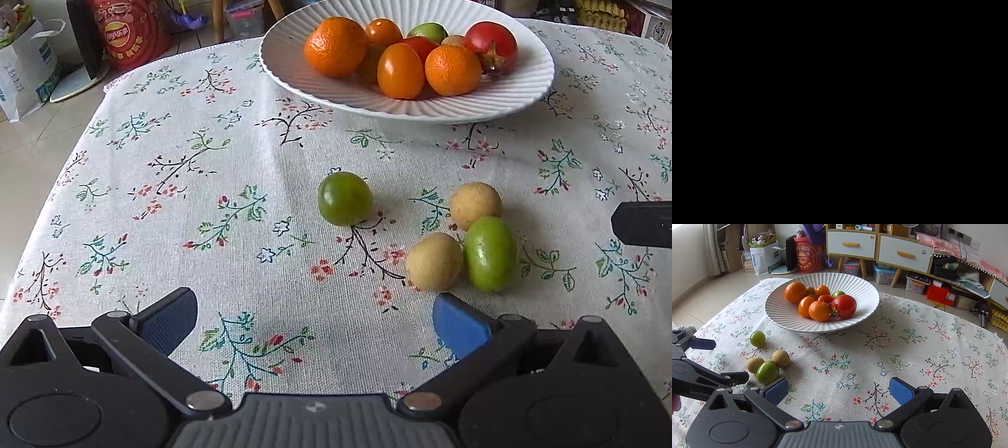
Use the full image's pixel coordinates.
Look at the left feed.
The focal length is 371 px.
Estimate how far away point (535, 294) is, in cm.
14.6
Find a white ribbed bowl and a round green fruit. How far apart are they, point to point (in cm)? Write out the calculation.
White ribbed bowl: pixel (514, 94), depth ~ 18.6 cm
Round green fruit: pixel (344, 198), depth ~ 17.3 cm
Gap across the image ~ 12.0 cm
Depth gap = 18.6 - 17.3 = 1.3 cm
Distance = sqrt(gap across the image**2 + depth gap**2) = sqrt(12.0**2 + 1.3**2) = 12.1 cm
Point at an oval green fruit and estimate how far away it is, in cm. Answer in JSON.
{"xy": [489, 253], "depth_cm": 14.0}
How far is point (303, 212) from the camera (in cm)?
19.3
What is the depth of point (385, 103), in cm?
21.0
